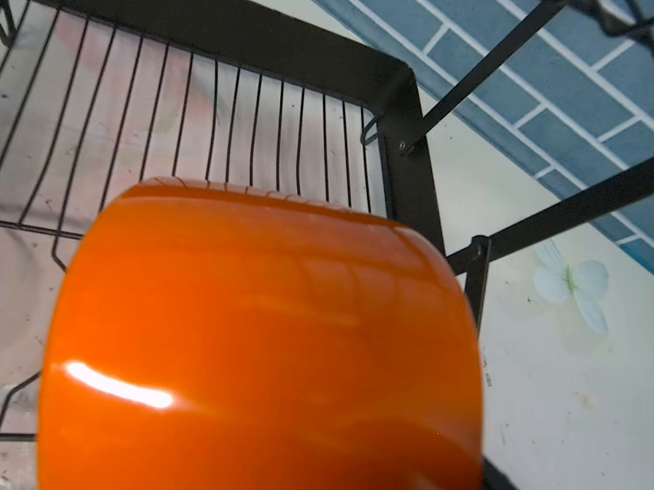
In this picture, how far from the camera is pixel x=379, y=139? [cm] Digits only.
32.0
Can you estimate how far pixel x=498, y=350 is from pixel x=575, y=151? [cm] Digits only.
23.8
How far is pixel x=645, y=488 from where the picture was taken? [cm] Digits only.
34.6
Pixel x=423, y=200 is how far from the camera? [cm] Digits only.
25.6
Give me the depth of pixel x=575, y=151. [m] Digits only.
0.439
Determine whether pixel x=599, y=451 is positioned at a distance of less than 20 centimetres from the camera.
No
